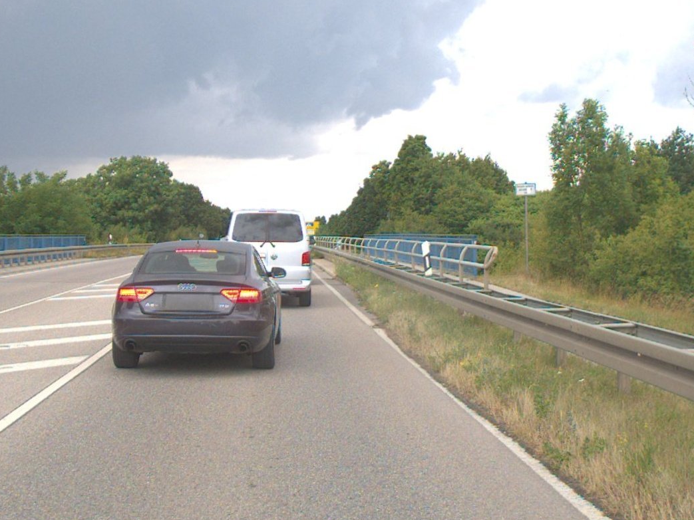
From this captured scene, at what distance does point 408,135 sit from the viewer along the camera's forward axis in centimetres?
7071

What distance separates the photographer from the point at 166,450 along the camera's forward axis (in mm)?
7412

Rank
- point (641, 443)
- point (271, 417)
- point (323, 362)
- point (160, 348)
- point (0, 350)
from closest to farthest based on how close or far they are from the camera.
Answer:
point (641, 443) → point (271, 417) → point (160, 348) → point (323, 362) → point (0, 350)

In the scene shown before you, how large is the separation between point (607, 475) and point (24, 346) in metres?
9.63

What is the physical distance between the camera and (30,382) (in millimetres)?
10774

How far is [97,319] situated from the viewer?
1856 cm

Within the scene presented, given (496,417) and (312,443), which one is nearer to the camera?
(312,443)

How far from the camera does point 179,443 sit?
7691 mm

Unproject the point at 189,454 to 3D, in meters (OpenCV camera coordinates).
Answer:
(-1.07, 1.26, 7.27)

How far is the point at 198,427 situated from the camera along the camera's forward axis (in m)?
8.32

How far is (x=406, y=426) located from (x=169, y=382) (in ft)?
10.9

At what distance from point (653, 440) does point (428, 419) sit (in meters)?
2.71

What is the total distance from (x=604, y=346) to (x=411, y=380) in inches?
108

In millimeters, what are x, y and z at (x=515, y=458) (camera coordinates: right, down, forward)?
(1130, 1271, 7335)

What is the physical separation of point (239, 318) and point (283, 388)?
3.67 ft

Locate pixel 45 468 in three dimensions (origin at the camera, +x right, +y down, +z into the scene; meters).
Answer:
(-1.95, 1.28, 6.90)

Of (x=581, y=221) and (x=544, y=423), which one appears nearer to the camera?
(x=544, y=423)

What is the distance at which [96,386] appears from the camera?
1061 centimetres

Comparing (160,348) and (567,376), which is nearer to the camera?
(567,376)

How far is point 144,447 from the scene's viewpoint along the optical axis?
763 centimetres

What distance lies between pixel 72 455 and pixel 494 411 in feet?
11.8

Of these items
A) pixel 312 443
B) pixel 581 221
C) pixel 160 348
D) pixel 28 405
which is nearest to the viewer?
pixel 312 443

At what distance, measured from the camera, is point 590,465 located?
676cm
